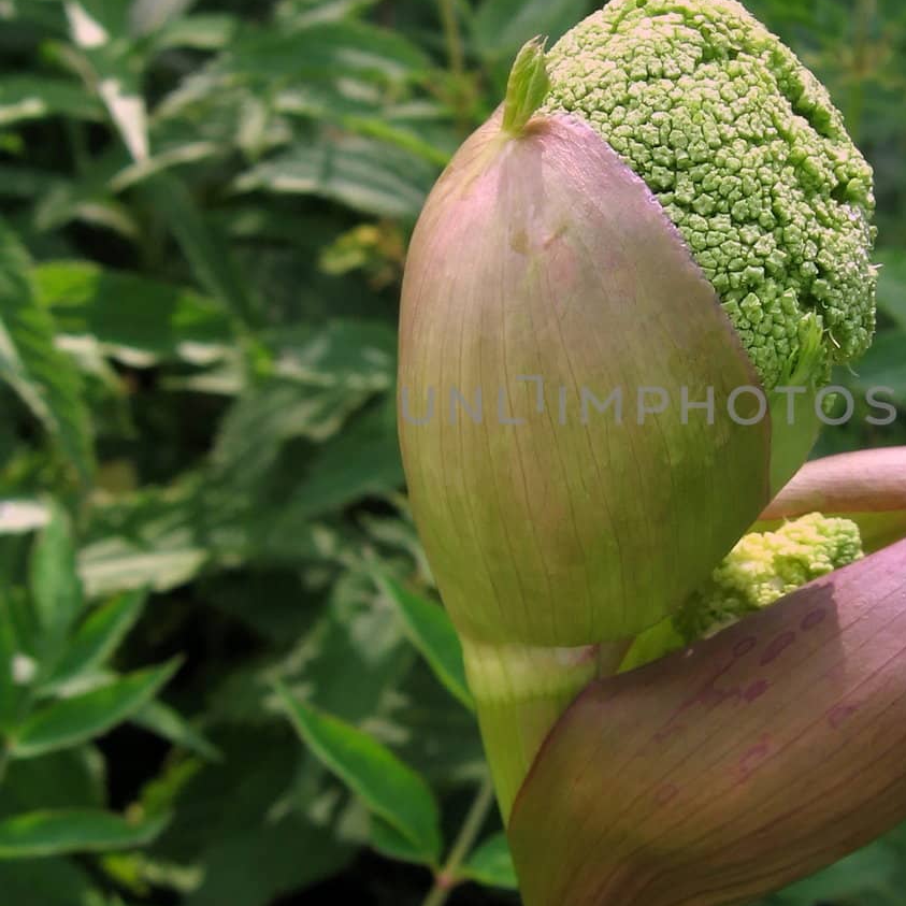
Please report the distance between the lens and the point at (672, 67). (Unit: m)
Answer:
about 0.271 m
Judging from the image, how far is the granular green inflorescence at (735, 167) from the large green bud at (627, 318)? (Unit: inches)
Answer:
about 0.9 in
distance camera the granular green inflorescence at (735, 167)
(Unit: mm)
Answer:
about 268 mm
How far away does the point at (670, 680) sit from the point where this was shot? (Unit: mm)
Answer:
about 278 mm
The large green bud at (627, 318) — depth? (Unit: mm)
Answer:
about 261 mm
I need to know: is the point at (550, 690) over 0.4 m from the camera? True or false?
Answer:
false
